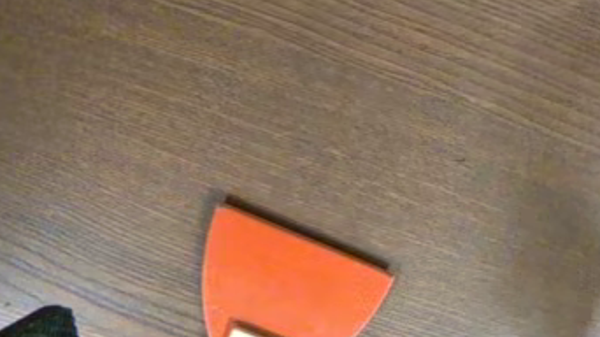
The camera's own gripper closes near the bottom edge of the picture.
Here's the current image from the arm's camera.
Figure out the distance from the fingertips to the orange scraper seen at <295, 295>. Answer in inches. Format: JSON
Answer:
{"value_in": 8.1}
